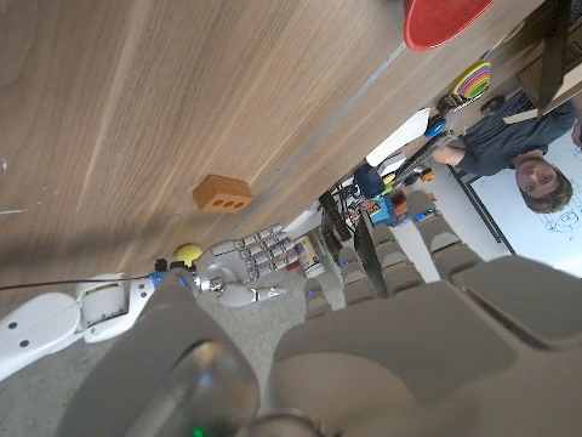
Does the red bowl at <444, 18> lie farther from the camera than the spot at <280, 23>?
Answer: Yes.
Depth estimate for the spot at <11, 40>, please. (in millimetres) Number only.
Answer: 209
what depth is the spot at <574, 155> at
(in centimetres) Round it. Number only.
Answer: 156
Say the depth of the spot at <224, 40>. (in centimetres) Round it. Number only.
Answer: 29
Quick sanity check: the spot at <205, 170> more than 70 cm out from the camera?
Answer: No.
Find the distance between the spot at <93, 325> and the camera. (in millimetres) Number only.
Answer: 358
